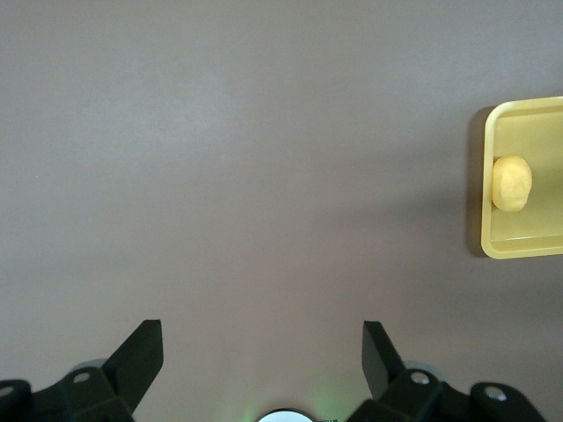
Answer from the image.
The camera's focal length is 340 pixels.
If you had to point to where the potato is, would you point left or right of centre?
Right
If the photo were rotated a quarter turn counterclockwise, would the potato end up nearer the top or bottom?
Top
